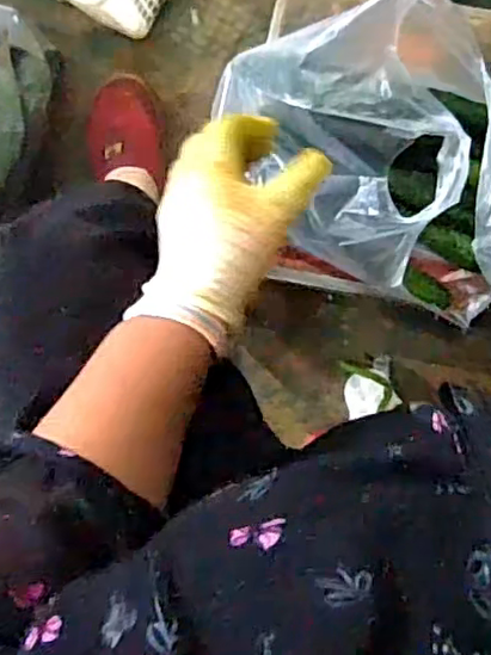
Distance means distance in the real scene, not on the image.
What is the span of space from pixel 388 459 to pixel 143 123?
680mm

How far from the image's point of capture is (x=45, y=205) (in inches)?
30.35

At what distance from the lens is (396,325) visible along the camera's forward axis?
2.730 feet

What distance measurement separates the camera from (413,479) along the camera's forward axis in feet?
0.791

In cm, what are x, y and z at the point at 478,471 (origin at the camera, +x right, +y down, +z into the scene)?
(8.1, 4.9, 23.7)

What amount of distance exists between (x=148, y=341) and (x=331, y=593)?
191mm

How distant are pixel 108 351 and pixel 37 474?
2.63 inches

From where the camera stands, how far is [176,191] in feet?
1.408

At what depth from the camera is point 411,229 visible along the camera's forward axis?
617 millimetres

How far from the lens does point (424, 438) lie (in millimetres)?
254

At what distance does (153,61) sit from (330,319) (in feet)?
1.307

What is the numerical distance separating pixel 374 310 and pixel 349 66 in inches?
13.37

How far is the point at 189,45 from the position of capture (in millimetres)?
876

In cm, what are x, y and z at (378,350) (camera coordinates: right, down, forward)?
(16.5, 2.6, 83.7)

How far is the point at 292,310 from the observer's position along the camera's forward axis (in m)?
0.834

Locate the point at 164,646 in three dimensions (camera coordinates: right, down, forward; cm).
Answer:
(-2.0, 8.7, 21.4)

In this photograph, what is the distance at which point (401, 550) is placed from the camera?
22.5cm

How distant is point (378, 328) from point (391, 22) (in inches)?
15.56
